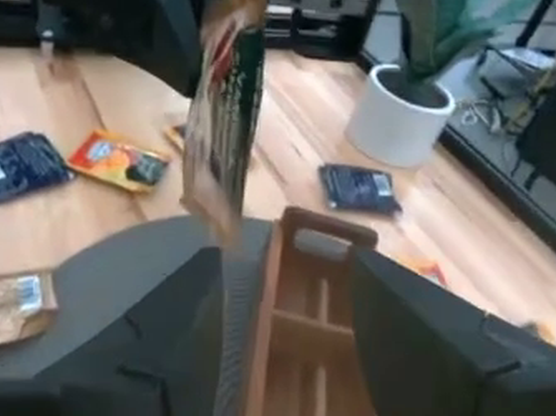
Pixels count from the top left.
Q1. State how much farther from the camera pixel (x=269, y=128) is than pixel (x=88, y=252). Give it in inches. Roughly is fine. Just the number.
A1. 8

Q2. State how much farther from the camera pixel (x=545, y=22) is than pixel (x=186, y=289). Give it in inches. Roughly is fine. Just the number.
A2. 143

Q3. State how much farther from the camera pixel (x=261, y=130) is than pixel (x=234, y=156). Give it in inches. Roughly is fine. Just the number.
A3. 17

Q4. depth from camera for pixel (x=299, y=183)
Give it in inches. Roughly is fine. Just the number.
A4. 20

